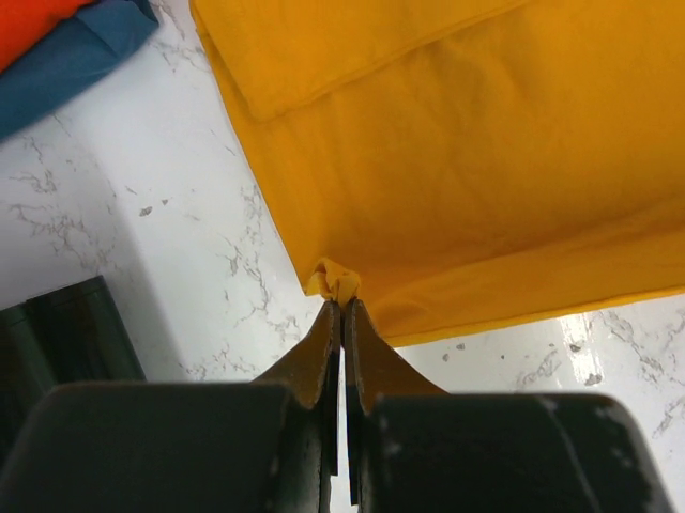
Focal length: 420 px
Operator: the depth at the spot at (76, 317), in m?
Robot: 0.240 meters
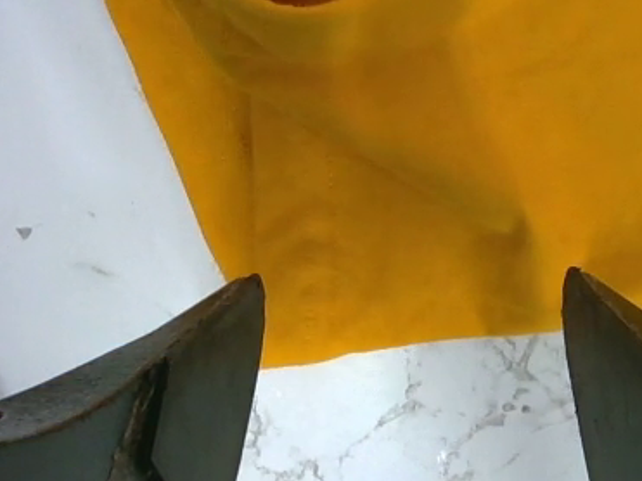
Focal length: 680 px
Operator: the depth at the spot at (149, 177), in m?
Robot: 0.192 meters
